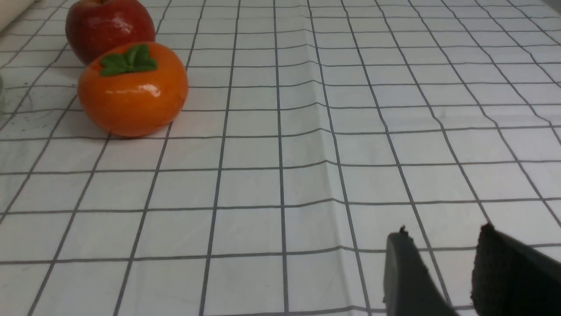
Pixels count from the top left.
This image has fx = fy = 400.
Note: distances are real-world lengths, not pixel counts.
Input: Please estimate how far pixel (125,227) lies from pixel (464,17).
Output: 477 mm
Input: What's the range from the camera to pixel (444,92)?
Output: 388 mm
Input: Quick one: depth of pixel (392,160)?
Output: 316 mm
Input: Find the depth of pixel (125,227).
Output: 266 mm
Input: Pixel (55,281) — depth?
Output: 236 mm
